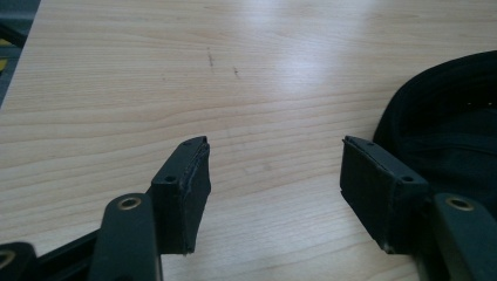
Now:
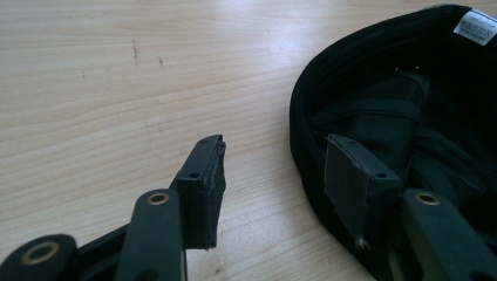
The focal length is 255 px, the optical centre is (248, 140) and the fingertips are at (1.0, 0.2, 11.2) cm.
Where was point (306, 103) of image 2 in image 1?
[395, 131]
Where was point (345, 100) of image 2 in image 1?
[429, 131]
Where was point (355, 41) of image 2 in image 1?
[442, 72]
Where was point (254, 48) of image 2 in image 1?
[324, 68]
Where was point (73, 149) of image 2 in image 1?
[159, 152]
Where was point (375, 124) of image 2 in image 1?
[466, 160]
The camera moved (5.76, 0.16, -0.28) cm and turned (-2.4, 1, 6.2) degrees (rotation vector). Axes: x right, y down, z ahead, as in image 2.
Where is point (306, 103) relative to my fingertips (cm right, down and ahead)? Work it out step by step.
In image 1: (395, 131)
Lens distortion: small
With the camera's turn undone = (395, 131) rotated by (2.4, -1, -6.2) degrees = (387, 105)
Shift in x = 387 - 306 = 81 px
Pixels from centre = 387 - 248 = 139 px
Depth = (focal length * move right - pixels from centre * move ahead) / shift = (255 * 5.76 - 139 * (-0.28)) / 81 = (1468.8 - (-38.92)) / 81 = 1507.72 / 81 = 18.6 cm
Right of the camera = (x - centre x) * depth / focal length = (306 - 248) * 18.6 / 255 = 4.2 cm
Down from the camera = (y - centre y) * depth / focal length = (103 - 140) * 18.6 / 255 = -2.7 cm
From the fingertips = (right, down, depth) - fingertips = (4.2, -2.7, 18.6) - (1.0, 0.2, 11.2) = (3.2, -2.9, 7.4) cm
Is that point where the fingertips would close? no
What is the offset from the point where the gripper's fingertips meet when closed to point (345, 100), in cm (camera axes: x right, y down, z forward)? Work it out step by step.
In image 1: (429, 131)
Lens distortion: small
With the camera's turn undone = (429, 131) rotated by (2.4, -1, -6.2) degrees = (421, 101)
Shift in x = 421 - 345 = 76 px
Pixels from centre = 421 - 248 = 173 px
Depth = (focal length * move right - pixels from centre * move ahead) / shift = (255 * 5.76 - 173 * (-0.28)) / 76 = (1468.8 - (-48.44)) / 76 = 1517.24 / 76 = 20.0 cm
Right of the camera = (x - centre x) * depth / focal length = (345 - 248) * 20.0 / 255 = 7.6 cm
Down from the camera = (y - centre y) * depth / focal length = (100 - 140) * 20.0 / 255 = -3.1 cm
From the fingertips = (right, down, depth) - fingertips = (7.6, -3.1, 20.0) - (1.0, 0.2, 11.2) = (6.6, -3.3, 8.8) cm
Is that point where the fingertips would close? no
